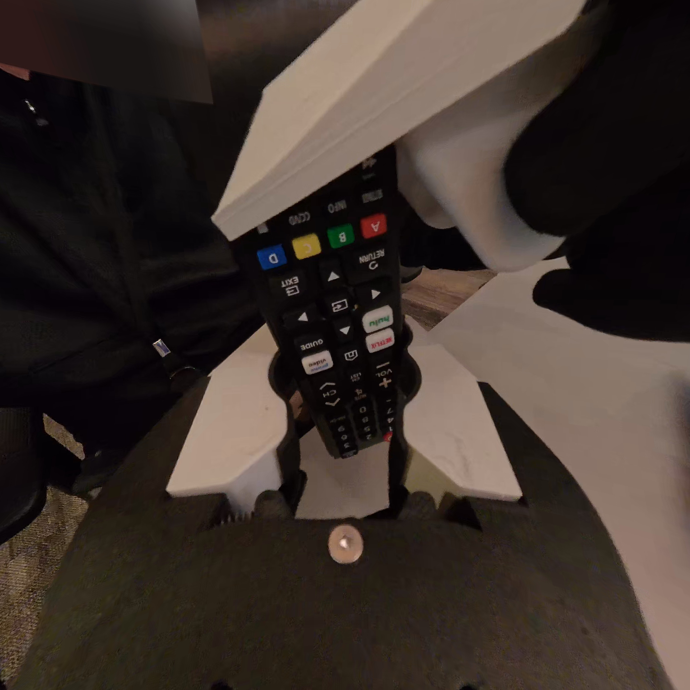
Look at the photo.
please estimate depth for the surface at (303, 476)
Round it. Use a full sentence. Along the camera's viewing axis, the surface at (303, 476) is 11 inches out.
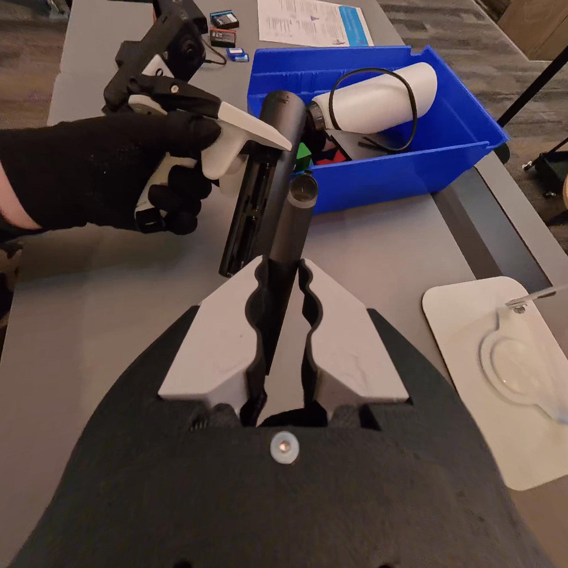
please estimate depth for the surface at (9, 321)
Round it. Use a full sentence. Along the camera's viewing axis, the surface at (9, 321) is 10 inches out.
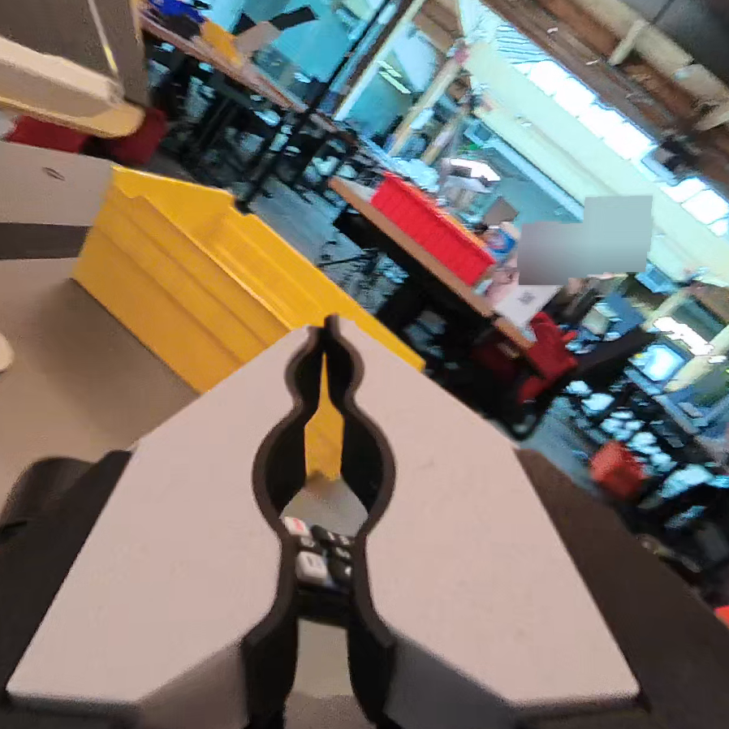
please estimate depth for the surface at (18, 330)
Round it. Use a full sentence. Along the camera's viewing axis, the surface at (18, 330) is 17 inches out.
